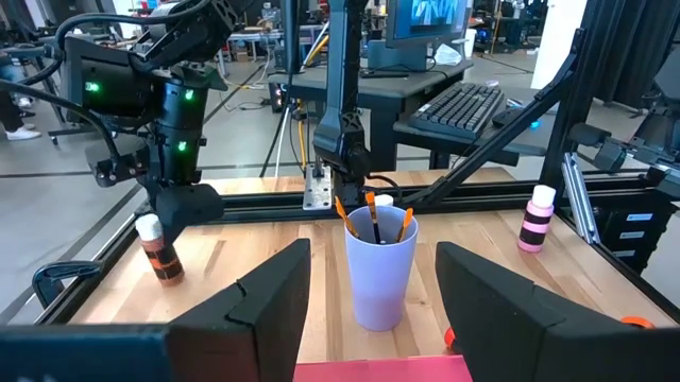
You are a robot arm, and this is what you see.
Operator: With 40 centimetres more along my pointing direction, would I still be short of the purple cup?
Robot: no
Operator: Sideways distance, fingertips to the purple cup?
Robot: right by 2.7 centimetres
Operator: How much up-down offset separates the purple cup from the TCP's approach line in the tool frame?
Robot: down by 12.7 centimetres
